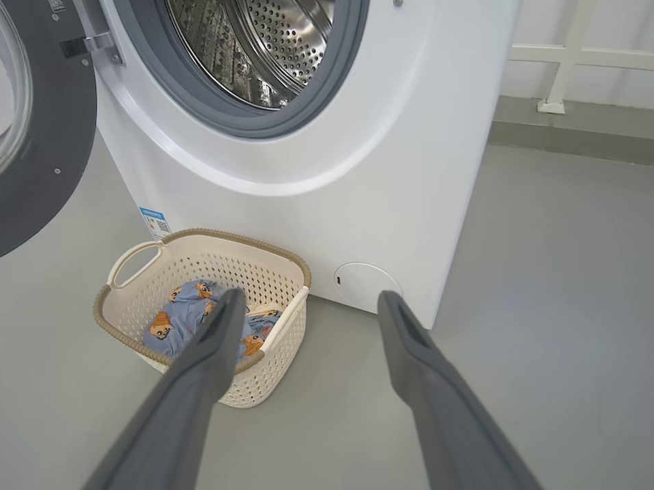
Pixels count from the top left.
If you measured straight from the washing machine door @ <36, 205> to the spot at pixel <441, 25> with a ruler, what would you get? (Unit: cm) Approximately 51.9 centimetres
The washing machine door @ <36, 205> closer than the spot at pixel <488, 341>? (Y/N) Y
The spot at pixel <441, 25> is how far from the camera? (Unit: cm) Approximately 27.4 centimetres
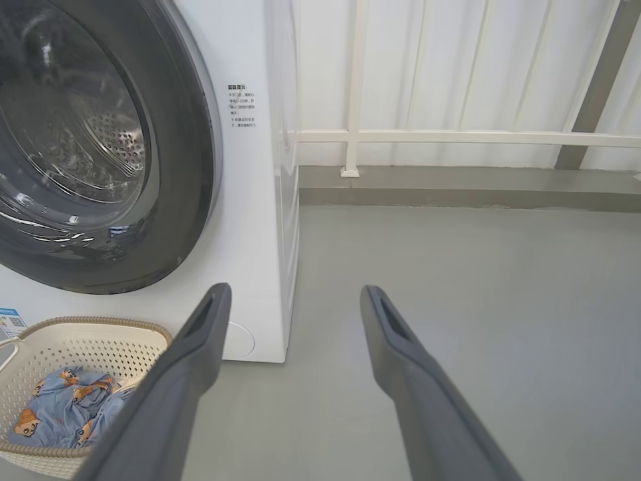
If you measured straight from the white railing @ <459, 137> to the low kerb @ <493, 186> with a ruler, what would you get? (Unit: cm) Approximately 21.1 centimetres
The spot at pixel <439, 280> closer than the low kerb @ <493, 186>? (Y/N) Y
The white railing @ <459, 137> is how far from the camera? (Unit: cm) Approximately 123.6 centimetres
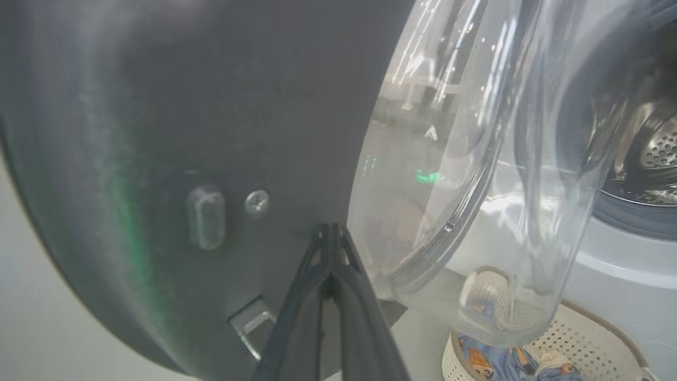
If you measured straight from the spot at pixel <468, 365> to the spot at pixel <575, 347> with a ruler, what would you get? (Unit: cm) Approximately 21.2 centimetres
The spot at pixel <412, 327> closer than the spot at pixel <468, 365>? (Y/N) N
The spot at pixel <595, 309> is how far from the camera? (Unit: cm) Approximately 44.3 centimetres
